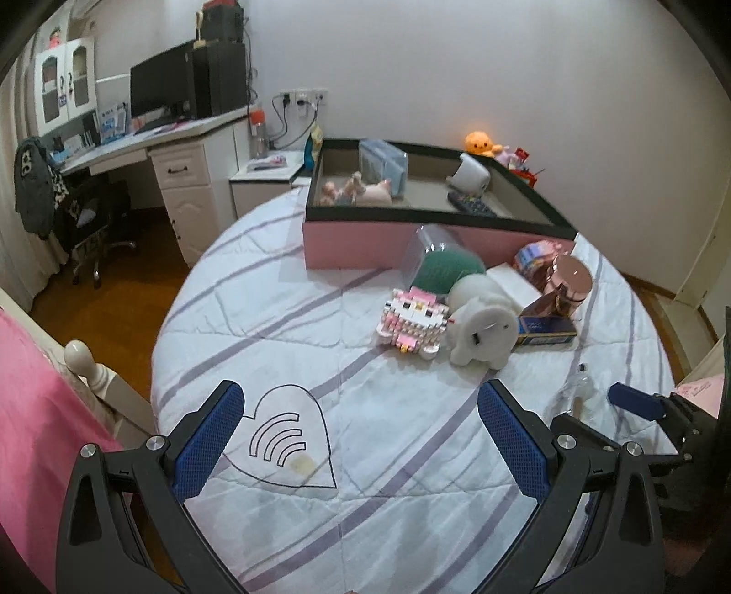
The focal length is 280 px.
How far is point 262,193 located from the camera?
112.4 cm

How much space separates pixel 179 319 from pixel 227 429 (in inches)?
5.58

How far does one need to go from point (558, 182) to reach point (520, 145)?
1.113 ft

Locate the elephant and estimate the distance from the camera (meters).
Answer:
(480, 329), 0.161 meters

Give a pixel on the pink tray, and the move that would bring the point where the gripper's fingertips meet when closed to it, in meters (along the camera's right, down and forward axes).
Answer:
(366, 242), offset (0.007, -0.082, 0.096)

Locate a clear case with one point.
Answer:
(439, 265)

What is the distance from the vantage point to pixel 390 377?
169mm

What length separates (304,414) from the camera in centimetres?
14.7

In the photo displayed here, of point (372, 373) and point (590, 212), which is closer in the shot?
point (372, 373)

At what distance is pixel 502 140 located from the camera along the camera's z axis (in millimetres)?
1137

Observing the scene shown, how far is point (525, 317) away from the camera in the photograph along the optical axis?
0.197m

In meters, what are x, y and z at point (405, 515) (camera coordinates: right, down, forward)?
(0.024, 0.108, 0.110)

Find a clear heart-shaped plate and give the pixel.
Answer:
(288, 439)

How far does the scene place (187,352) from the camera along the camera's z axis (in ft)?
0.553

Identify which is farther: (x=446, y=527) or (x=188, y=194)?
(x=188, y=194)

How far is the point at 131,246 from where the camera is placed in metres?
1.316

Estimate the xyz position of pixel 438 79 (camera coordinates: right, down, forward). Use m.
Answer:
(0.378, -1.038, 0.981)

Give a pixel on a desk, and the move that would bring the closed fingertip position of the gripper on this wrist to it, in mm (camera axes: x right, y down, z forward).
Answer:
(151,151), offset (-868, -659, 686)

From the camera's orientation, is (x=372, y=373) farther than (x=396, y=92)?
No

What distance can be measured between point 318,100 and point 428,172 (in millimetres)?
1108

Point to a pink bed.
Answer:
(32, 411)

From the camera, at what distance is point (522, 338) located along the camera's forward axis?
187 millimetres

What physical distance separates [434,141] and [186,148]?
1138mm
